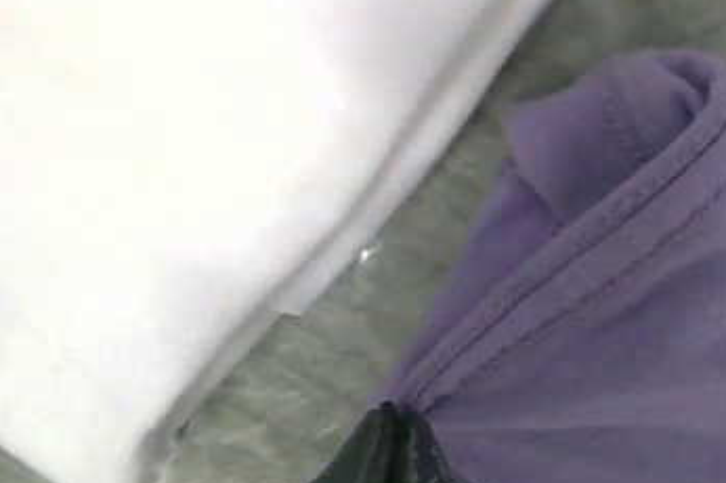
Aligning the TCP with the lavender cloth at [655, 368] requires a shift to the right.
